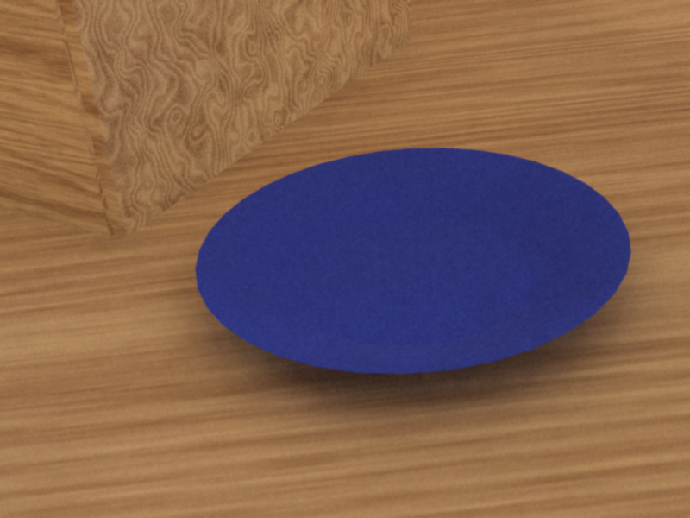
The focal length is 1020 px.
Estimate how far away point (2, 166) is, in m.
0.568
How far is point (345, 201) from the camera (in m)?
0.534
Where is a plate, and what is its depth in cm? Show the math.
Position in the image: (413, 260)
Edge pixels: (196, 277), (629, 243)
Apparent size = sqrt((629 - 196)^2 + (277 - 243)^2) = 434 px
Physical size: about 19.3 cm
Distance from the camera = focal length * physical size / apparent size = 1020 * 19.3 / 434 = 45.4 cm
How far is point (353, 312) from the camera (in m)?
0.458
